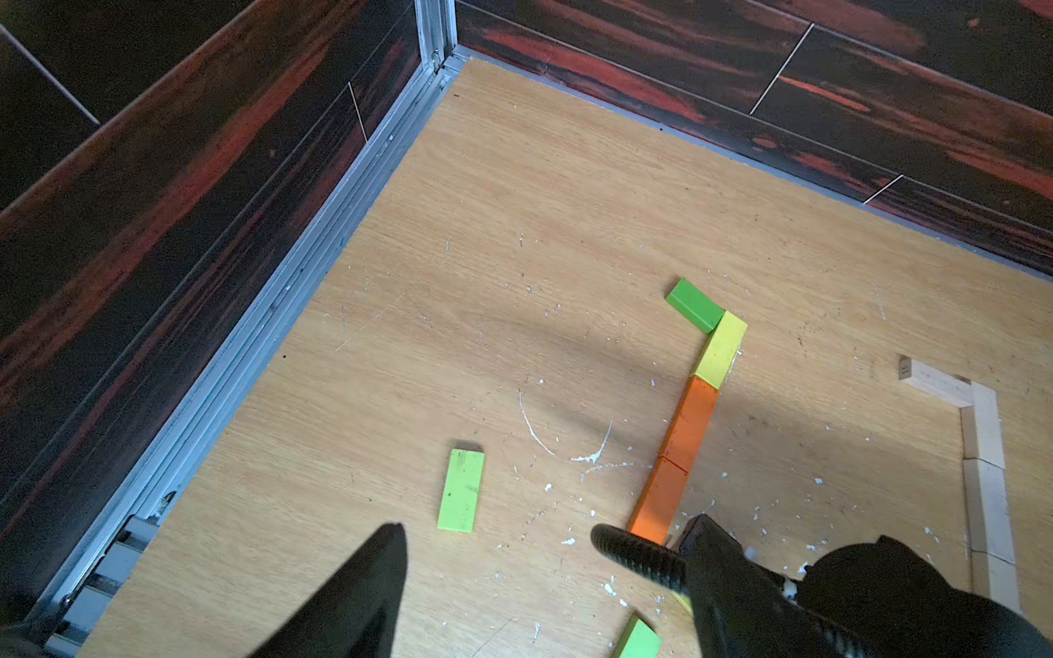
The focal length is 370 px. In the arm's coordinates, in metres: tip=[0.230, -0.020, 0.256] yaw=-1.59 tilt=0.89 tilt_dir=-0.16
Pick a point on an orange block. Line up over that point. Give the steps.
Orange block: pixel (692, 417)
Going straight down, the gripper lands at: (489, 516)
Error right in the picture ~ 0.198 m
Error up in the picture ~ 0.083 m
Picture right, in the arm's axes = (cos(yaw), sin(yaw)) = (cos(-1.59), sin(-1.59)) = (-0.019, -1.000)
Picture up, in the arm's axes = (-sin(yaw), cos(yaw)) = (1.000, -0.019)
Move = error right * picture right + error up * picture up = 0.198 * (-0.019, -1.000) + 0.083 * (1.000, -0.019) = (0.079, -0.200) m
Target = tip + move = (0.230, -0.020) + (0.079, -0.200) = (0.309, -0.220) m
Length of the move = sqrt(0.079**2 + (-0.200)**2) = 0.215 m
Lined up already (within 0.02 m)? 0.215 >= 0.02, so no
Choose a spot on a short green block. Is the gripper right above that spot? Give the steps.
Short green block: pixel (634, 638)
Going straight down, the gripper lands at: (489, 516)
Error right in the picture ~ 0.121 m
Error up in the picture ~ -0.087 m
Picture right, in the arm's axes = (cos(yaw), sin(yaw)) = (cos(-1.59), sin(-1.59)) = (-0.019, -1.000)
Picture up, in the arm's axes = (-sin(yaw), cos(yaw)) = (1.000, -0.019)
Move = error right * picture right + error up * picture up = 0.121 * (-0.019, -1.000) + (-0.087) * (1.000, -0.019) = (-0.089, -0.119) m
Target = tip + move = (0.230, -0.020) + (-0.089, -0.119) = (0.141, -0.139) m
Length of the move = sqrt((-0.089)**2 + (-0.119)**2) = 0.149 m
Lined up (within 0.02 m)? 0.149 >= 0.02, so no
